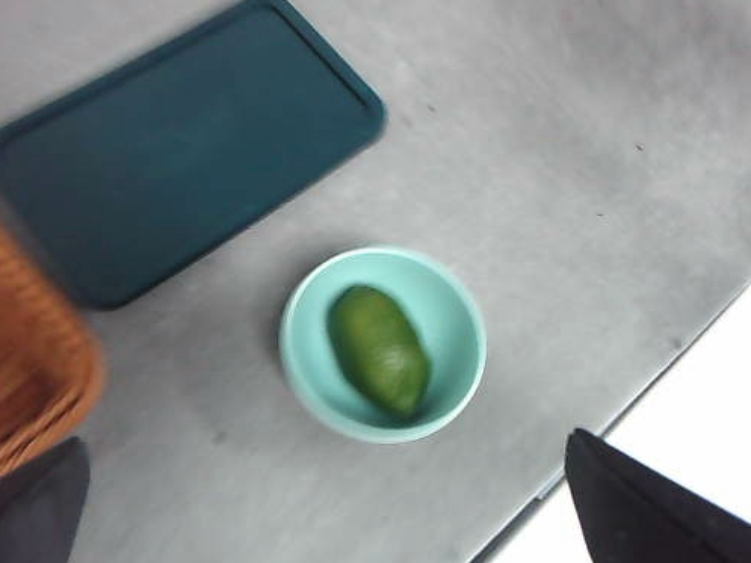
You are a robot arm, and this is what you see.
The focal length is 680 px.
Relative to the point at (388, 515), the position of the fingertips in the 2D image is higher.
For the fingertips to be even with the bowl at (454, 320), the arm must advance 29 centimeters.
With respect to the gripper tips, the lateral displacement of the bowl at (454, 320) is 8 centimeters right.
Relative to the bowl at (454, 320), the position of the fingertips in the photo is lower.
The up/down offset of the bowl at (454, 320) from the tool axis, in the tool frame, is 10 centimeters down.
